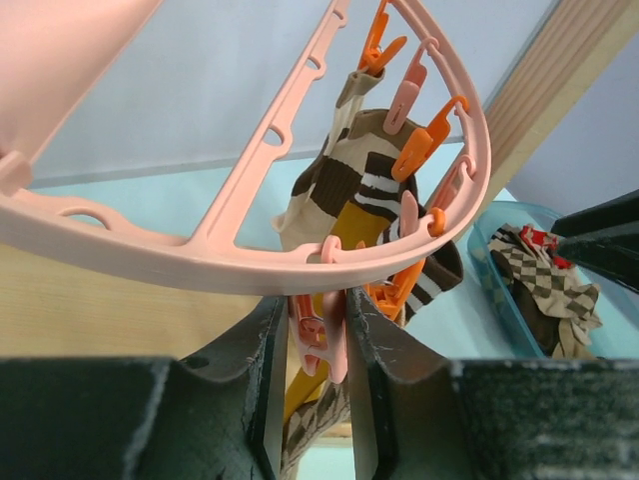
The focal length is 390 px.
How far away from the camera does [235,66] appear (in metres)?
0.584

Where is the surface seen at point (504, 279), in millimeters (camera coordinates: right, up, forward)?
(287, -57, 613)

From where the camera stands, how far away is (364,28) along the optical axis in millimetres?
629

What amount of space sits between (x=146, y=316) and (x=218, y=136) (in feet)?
1.101

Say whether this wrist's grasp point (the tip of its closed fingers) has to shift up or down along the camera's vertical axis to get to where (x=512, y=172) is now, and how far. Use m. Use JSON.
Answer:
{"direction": "up", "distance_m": 0.065}

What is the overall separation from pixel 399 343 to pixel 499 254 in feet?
1.991

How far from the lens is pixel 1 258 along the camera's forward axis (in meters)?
0.472

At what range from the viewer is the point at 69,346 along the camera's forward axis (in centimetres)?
43.6

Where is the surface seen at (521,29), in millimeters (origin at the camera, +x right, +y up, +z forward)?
(413, 443, 803)

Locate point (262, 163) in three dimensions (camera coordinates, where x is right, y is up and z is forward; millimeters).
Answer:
(-21, 27, 134)

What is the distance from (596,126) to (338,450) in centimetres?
78.8

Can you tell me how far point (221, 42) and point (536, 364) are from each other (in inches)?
24.05

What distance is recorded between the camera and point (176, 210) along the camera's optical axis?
1.998 feet

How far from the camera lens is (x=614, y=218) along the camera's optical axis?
33.8 cm

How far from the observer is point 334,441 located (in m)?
0.450

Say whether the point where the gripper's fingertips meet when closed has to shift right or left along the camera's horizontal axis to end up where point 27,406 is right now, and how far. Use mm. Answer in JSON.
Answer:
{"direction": "left", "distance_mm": 22}

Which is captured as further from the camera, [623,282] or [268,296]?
[623,282]

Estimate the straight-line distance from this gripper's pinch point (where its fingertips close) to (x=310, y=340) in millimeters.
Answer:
20

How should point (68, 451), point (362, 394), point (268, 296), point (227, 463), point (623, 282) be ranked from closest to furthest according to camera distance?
point (68, 451) → point (227, 463) → point (362, 394) → point (268, 296) → point (623, 282)

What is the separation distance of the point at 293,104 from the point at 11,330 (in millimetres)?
456

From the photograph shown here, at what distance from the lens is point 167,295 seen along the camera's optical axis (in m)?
0.509

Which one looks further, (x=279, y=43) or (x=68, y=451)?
(x=279, y=43)

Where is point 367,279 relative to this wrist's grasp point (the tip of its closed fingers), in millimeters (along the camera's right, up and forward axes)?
(18, 5, -13)

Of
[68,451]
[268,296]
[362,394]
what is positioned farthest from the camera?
[268,296]

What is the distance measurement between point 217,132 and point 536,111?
1.782 feet

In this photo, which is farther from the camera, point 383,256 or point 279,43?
point 279,43

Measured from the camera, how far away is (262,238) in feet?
2.036
